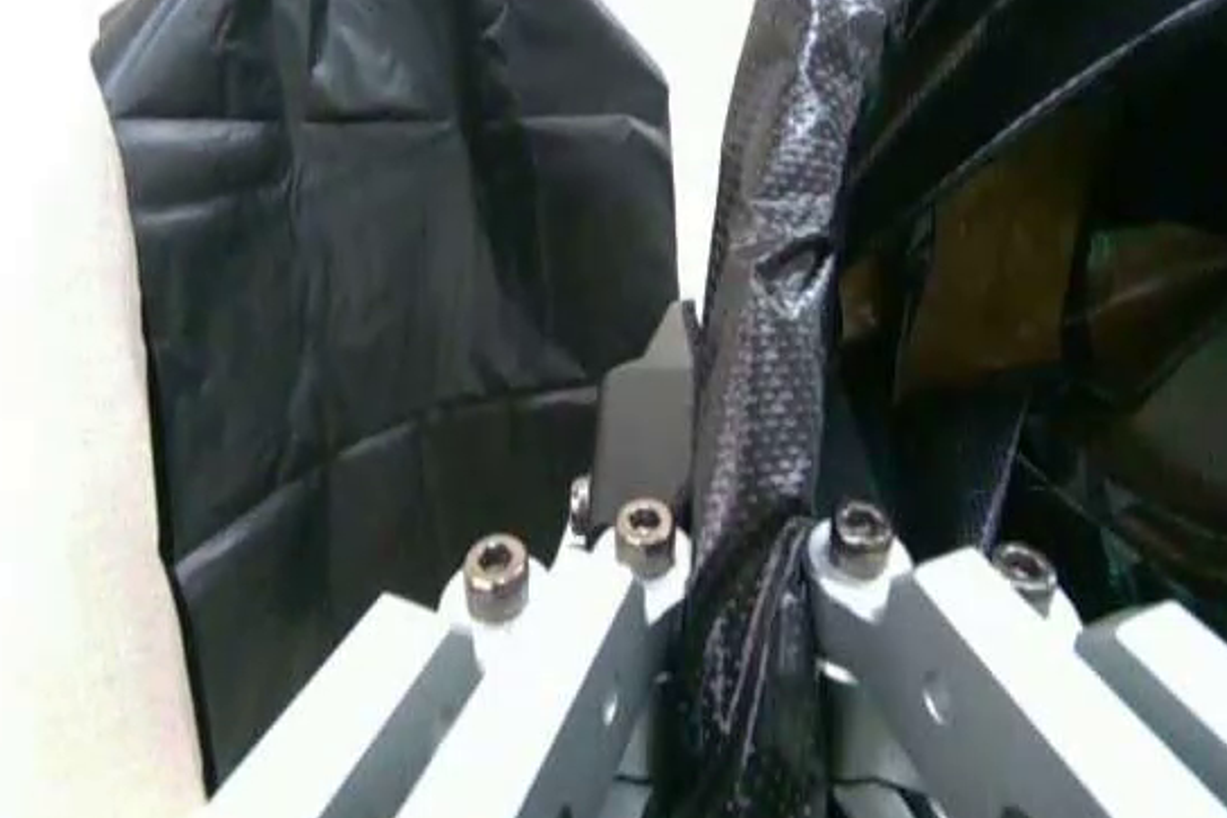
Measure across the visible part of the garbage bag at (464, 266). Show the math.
Real size ~ 25.0 cm
Edge pixels: (143, 311), (673, 238)
Apparent size = sqrt((673 - 143)**2 + (311 - 238)**2) = 535 px
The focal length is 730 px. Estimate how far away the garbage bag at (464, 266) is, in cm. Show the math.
Depth = focal length * real size / apparent size = 730 * 25.0 / 535 = 34.1 cm
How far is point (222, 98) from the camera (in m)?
0.297
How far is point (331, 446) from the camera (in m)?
0.359
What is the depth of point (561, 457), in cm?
42.4
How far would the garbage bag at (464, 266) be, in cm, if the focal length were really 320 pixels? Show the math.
Depth = focal length * real size / apparent size = 320 * 25.0 / 535 = 15.0 cm
